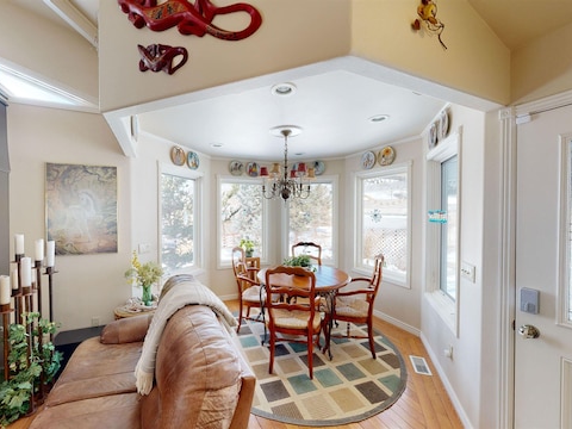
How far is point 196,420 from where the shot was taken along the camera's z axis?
95 centimetres

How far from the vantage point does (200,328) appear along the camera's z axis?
4.34 ft

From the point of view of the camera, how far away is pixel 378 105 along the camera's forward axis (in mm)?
2413

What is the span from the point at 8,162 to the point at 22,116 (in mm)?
455

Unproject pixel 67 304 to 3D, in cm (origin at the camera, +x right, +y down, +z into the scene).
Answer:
(-220, 90, 243)

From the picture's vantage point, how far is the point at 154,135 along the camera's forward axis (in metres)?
3.13

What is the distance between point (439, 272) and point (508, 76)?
2.13 metres

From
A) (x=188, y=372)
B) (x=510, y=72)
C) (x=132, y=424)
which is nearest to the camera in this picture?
(x=188, y=372)

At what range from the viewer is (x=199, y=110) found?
235 cm

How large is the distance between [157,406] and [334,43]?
1788mm

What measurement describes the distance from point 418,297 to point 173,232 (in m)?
3.39

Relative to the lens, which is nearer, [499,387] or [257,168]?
[499,387]

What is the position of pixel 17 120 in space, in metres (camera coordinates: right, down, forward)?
(-2.52, -0.88, 2.22)

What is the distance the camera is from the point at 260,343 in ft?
9.93

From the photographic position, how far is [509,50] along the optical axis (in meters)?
1.60

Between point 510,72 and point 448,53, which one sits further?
point 510,72

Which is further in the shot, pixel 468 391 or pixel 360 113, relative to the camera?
pixel 360 113

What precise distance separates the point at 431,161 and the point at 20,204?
4.20m

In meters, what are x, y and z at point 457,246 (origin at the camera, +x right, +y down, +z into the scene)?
(1.35, 0.25, 2.27)

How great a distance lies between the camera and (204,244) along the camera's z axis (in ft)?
13.9

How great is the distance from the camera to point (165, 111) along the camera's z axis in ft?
7.78

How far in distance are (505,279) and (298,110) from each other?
191 cm

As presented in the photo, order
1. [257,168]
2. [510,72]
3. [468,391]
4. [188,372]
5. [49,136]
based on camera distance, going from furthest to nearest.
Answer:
1. [257,168]
2. [49,136]
3. [468,391]
4. [510,72]
5. [188,372]
